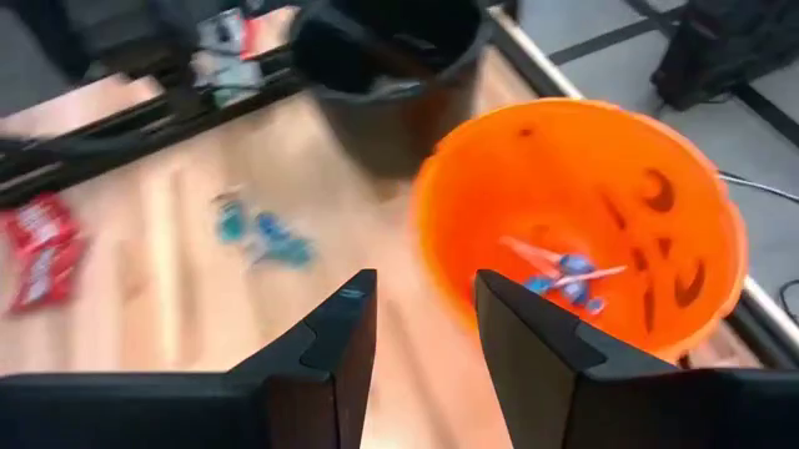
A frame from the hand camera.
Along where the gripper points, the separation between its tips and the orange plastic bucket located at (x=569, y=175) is 21.9 centimeters.
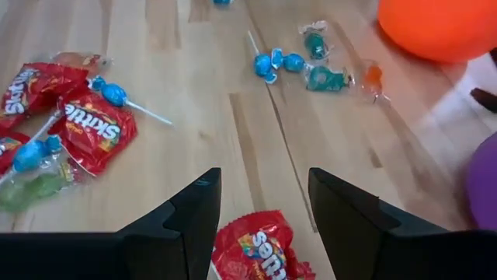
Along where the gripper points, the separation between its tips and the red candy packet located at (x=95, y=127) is 11.5 centimeters.
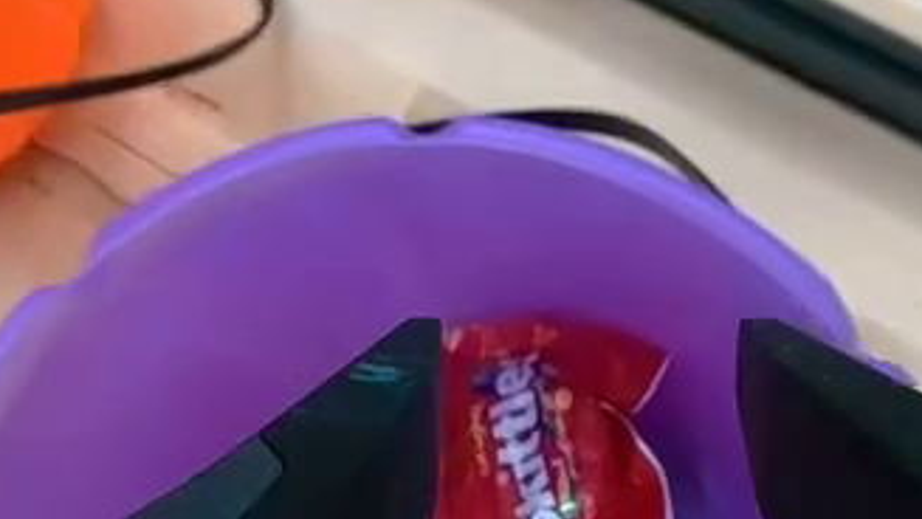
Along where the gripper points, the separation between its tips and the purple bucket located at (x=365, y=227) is 6.1 centimeters.
